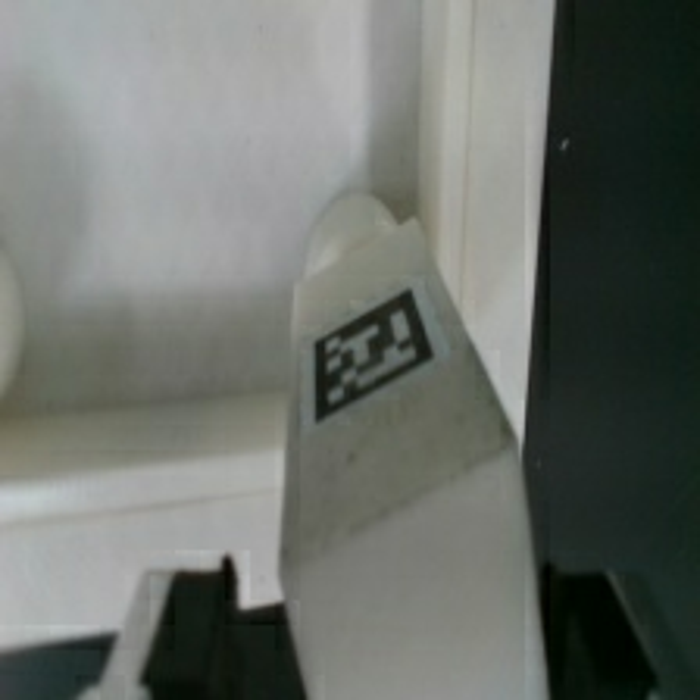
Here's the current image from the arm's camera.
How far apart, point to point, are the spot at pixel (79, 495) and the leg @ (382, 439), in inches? 4.0 in
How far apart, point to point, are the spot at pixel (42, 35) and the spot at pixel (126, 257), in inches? 1.5 in
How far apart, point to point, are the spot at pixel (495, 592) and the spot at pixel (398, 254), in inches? 2.2 in
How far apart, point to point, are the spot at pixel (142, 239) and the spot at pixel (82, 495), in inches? 1.7 in
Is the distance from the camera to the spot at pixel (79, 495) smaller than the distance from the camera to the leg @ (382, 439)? nope
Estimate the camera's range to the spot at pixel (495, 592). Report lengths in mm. 65 mm
